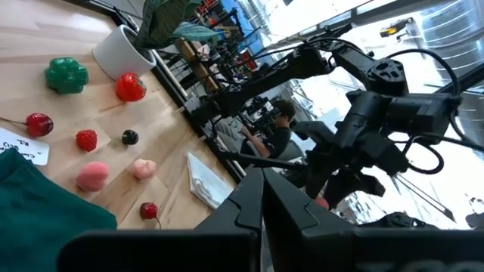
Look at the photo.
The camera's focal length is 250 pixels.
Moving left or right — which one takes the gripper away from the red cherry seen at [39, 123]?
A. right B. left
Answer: A.
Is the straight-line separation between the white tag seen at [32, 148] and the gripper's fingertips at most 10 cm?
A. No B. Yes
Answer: A.
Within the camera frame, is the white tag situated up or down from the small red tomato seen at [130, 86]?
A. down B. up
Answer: A.
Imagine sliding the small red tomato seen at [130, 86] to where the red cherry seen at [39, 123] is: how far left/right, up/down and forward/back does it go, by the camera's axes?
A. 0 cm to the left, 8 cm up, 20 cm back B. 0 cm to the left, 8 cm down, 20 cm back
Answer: B.
